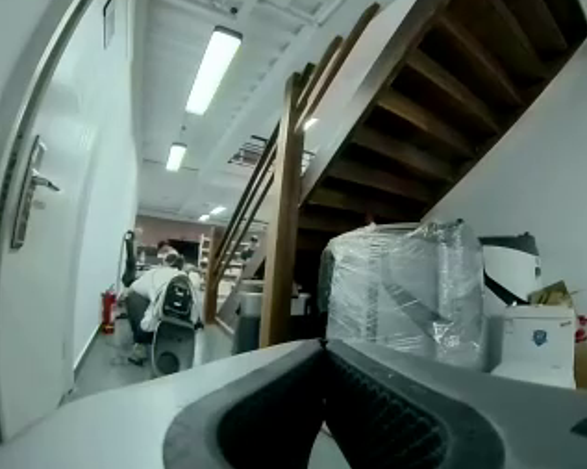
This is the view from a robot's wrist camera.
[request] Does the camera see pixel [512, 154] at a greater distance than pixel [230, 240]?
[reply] no
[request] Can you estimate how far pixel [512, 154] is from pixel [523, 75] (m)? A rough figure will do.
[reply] 0.7 meters
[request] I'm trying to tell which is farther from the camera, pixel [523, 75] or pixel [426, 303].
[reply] pixel [523, 75]
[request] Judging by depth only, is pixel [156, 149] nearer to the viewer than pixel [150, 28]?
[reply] no
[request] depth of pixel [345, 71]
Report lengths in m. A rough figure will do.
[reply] 2.1 meters
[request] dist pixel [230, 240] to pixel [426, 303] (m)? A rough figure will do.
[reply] 2.9 meters
